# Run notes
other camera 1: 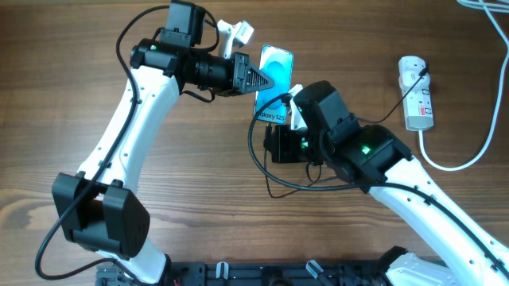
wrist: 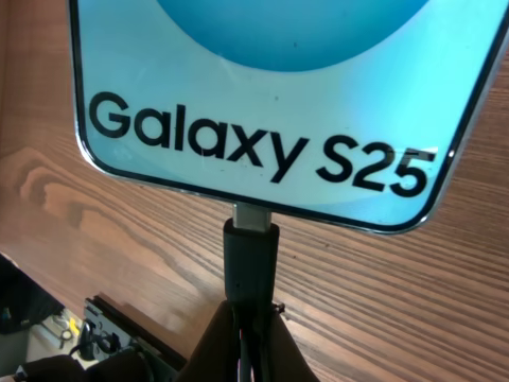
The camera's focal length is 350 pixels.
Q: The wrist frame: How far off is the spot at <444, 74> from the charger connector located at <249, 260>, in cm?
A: Approximately 5.4 cm.
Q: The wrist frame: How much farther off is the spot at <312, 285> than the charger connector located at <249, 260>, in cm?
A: Approximately 23.2 cm.
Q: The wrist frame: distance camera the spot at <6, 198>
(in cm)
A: Approximately 68.5 cm.
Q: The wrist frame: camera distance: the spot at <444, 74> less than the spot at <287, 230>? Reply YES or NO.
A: YES.
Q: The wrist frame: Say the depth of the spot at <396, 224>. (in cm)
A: Approximately 6.1 cm.
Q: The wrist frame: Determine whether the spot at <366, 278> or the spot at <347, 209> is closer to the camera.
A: The spot at <347, 209>.
